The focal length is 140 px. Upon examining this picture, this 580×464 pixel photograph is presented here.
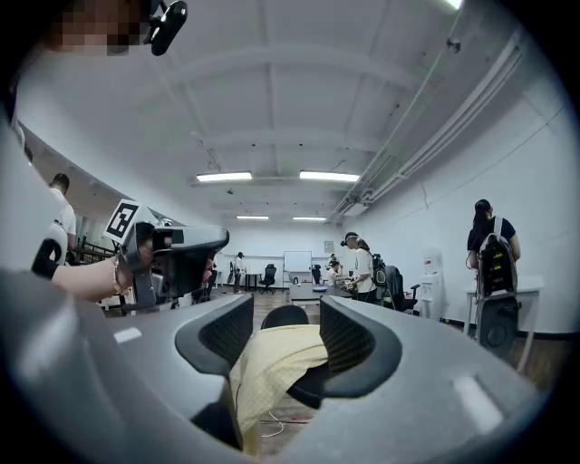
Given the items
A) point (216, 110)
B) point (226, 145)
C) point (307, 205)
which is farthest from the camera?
point (307, 205)

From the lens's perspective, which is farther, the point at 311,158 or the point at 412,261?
the point at 311,158

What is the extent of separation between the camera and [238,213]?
542.2cm

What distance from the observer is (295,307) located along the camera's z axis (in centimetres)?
34.4

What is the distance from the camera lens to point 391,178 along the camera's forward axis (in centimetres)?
225.5

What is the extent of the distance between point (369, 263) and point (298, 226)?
14.206 ft

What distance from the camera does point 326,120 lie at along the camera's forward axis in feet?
7.198

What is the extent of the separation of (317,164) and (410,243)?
2842 millimetres

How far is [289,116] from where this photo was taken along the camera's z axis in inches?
85.21

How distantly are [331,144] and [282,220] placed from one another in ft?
11.714

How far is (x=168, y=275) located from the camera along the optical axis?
0.516 feet

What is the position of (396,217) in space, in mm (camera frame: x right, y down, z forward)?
(2646, -261, 2783)

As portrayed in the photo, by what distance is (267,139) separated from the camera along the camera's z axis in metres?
2.549

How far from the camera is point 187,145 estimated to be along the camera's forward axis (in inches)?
99.82

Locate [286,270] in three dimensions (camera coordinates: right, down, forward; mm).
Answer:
(-4, 1687, 5372)

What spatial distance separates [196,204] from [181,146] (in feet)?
6.769

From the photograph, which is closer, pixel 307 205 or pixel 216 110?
pixel 216 110
